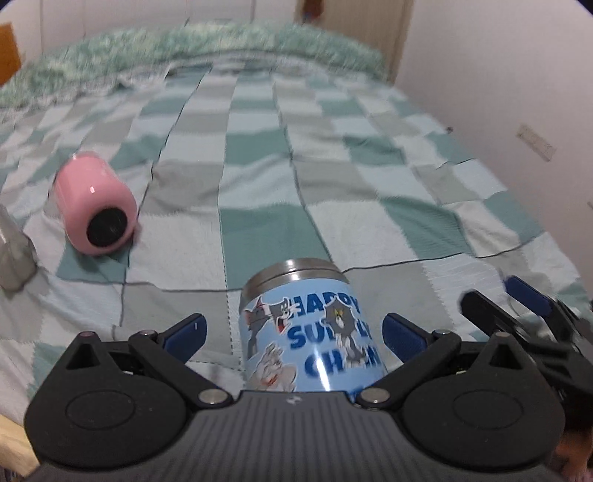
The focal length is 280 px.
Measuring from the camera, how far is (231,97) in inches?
21.78

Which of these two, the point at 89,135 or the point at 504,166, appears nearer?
the point at 89,135

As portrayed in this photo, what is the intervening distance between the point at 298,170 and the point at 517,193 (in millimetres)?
1413

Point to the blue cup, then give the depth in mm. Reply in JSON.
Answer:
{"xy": [310, 330], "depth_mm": 134}

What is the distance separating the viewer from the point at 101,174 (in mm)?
213

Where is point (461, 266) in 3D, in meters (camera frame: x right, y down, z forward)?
(0.187, 0.023, 0.276)

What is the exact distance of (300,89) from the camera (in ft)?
2.130

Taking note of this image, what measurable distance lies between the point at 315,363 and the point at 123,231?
22.2 centimetres

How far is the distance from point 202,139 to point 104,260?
25.7 centimetres

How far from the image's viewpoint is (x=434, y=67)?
4.958 ft

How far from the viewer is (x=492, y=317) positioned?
0.130m

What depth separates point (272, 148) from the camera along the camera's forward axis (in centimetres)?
39.8

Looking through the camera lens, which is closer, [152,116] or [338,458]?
[338,458]

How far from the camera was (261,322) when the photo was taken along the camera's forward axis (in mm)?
146

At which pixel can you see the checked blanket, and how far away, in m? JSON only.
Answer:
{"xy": [371, 230], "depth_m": 0.303}

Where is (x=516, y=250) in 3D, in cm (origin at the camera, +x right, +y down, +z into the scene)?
(31.1, 0.6, 30.4)

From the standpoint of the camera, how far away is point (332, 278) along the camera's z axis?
0.161 metres

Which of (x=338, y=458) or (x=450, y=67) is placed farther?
(x=450, y=67)

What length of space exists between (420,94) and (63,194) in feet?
7.321
